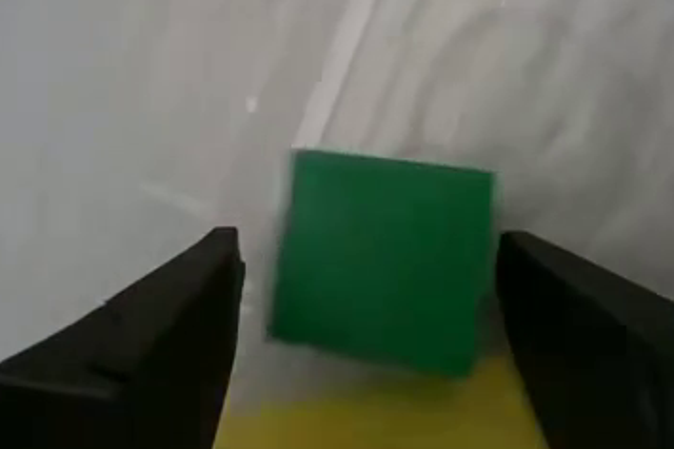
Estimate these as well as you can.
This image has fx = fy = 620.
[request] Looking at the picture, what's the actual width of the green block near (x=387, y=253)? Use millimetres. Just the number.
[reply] 30
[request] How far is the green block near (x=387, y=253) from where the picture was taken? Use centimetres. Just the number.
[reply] 8.9
